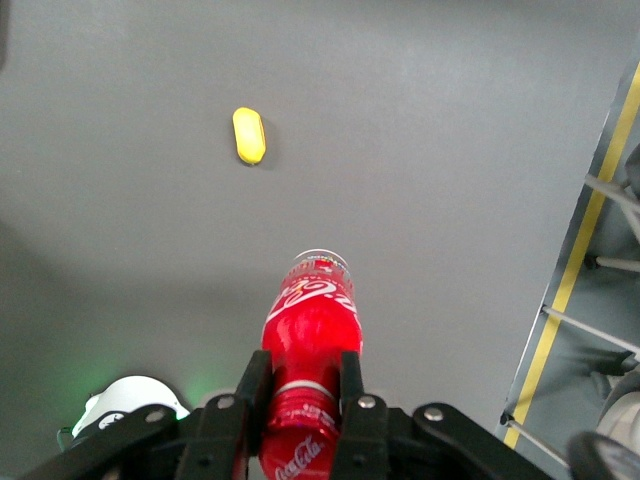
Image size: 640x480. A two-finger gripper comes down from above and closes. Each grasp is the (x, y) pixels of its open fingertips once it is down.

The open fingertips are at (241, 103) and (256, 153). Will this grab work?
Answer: No

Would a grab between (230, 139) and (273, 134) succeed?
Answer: Yes

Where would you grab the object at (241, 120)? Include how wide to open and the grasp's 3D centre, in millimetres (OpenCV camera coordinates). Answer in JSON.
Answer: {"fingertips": [[231, 138], [271, 133]], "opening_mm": 61, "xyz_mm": [-114, -163, 600]}

